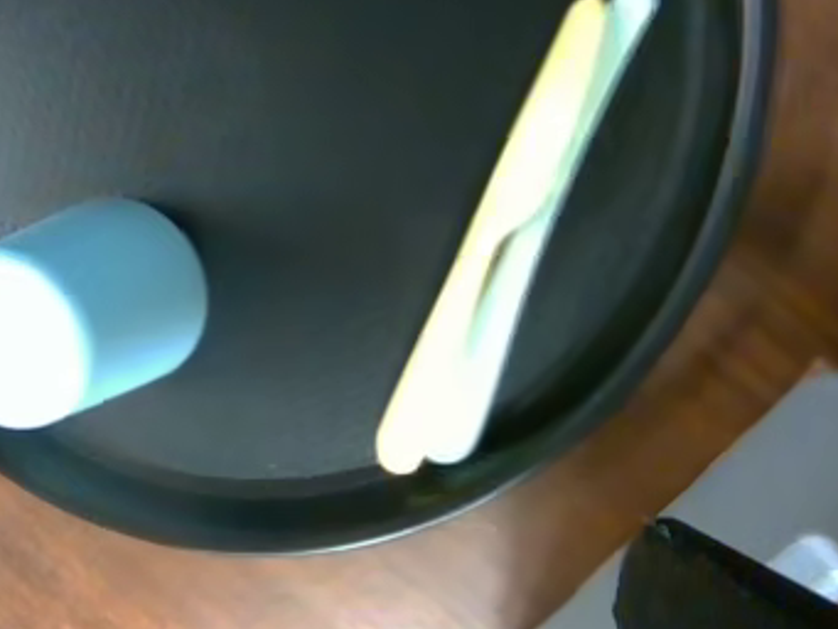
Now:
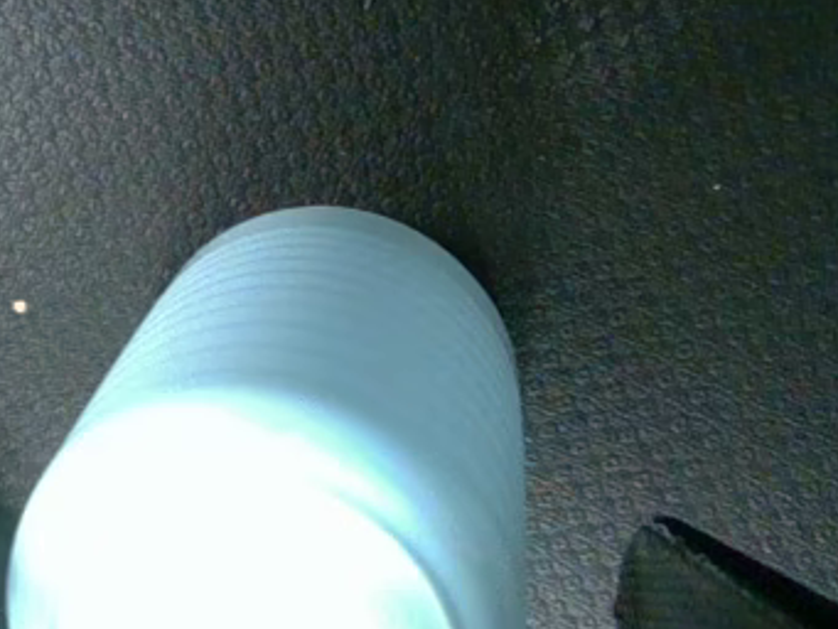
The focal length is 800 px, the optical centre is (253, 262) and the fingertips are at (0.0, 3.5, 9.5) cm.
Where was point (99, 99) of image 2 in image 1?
out of view
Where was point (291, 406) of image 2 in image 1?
[22, 258]
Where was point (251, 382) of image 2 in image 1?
[12, 253]
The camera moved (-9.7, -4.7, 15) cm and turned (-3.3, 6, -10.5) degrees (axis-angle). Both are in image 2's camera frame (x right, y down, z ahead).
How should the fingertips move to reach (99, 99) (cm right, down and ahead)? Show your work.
In image 1: out of view, so can't triangulate
Estimated depth ≈ 16.3 cm
Right of the camera = (x - centre x) × depth / focal length = (99 - 253) × 16.3 / 800 = -3.1 cm
Down from the camera = (y - centre y) × depth / focal length = (99 - 262) × 16.3 / 800 = -3.3 cm
Offset = (right, down, depth) - fingertips = (-3.1, -3.3, 16.3) - (0.0, 3.5, 9.5) = (-3.1, -6.8, 6.8) cm
If I closed now, would that point be between the fingertips? no
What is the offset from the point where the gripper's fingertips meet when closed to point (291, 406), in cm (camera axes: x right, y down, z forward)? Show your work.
In image 1: (22, 258)
Lens distortion: small
Corrected for the turn = (22, 258) rotated by (3.3, -6, 10.5) degrees = (-63, 159)
Parallax in x = -63 - 291 = -354 px
Pixels from centre = -63 - 253 = -316 px
Depth = (focal length × move right - pixels from centre × move ahead) / parallax = (800 × (-9.7) - (-316) × 15) / (-354) = (-7760 - (-4740)) / (-354) = -3020 / (-354) = 8.5 cm
Right of the camera = (x - centre x) × depth / focal length = (291 - 253) × 8.5 / 800 = 0.4 cm
Down from the camera = (y - centre y) × depth / focal length = (406 - 262) × 8.5 / 800 = 1.5 cm
Offset = (right, down, depth) - fingertips = (0.4, 1.5, 8.5) - (0.0, 3.5, 9.5) = (0.4, -2.0, -1.0) cm
If I closed now, would that point be between the fingertips? no
